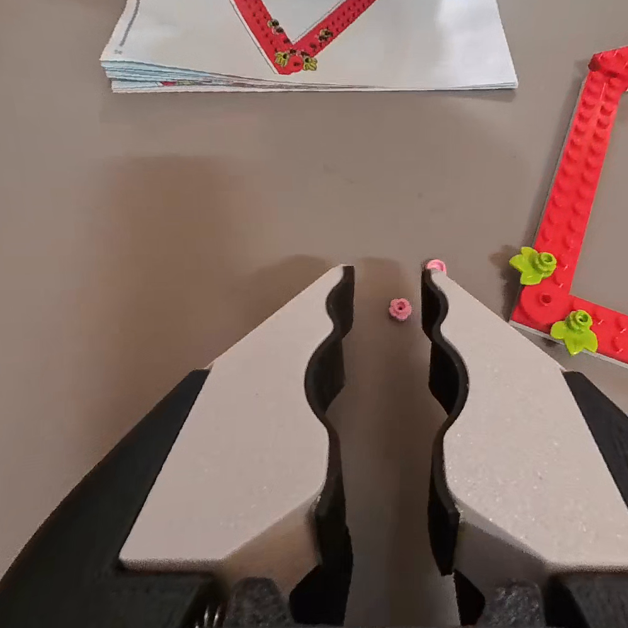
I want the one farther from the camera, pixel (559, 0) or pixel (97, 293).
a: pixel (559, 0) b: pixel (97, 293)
a
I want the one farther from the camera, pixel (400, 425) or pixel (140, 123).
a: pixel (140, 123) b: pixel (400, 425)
a
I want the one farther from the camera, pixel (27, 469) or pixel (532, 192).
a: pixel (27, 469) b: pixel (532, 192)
b
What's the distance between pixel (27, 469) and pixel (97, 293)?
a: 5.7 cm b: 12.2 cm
a
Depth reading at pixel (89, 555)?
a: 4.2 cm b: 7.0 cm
b
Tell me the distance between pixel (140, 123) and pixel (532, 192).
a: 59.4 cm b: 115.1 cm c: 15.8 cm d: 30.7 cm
c
